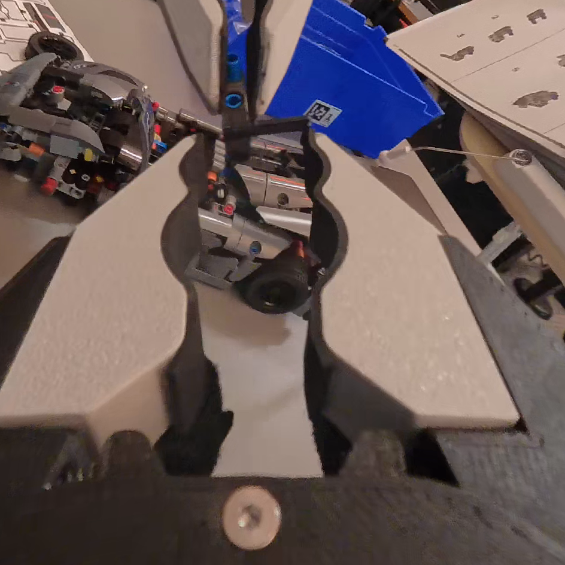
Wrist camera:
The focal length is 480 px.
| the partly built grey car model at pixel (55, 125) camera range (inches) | 10.2 |
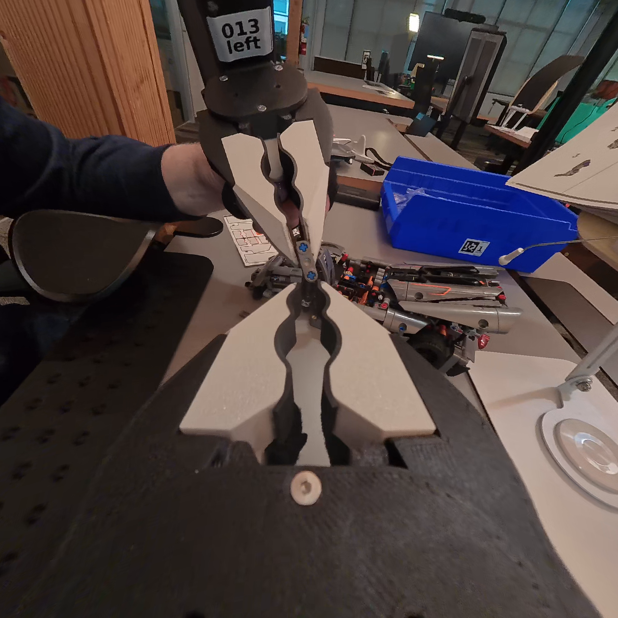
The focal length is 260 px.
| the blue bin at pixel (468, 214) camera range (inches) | 16.1 |
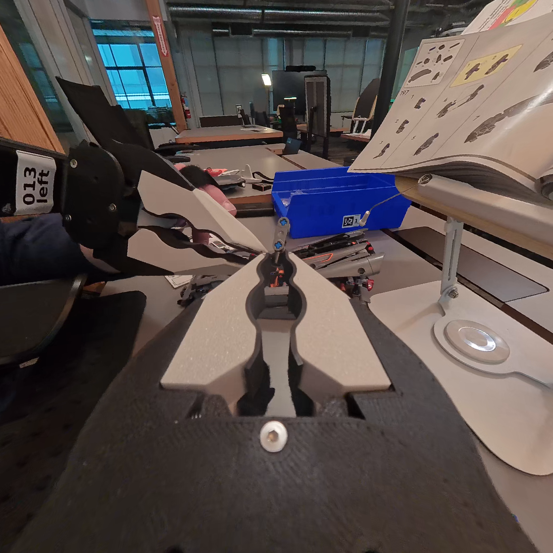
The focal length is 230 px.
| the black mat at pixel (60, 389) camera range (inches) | 9.3 |
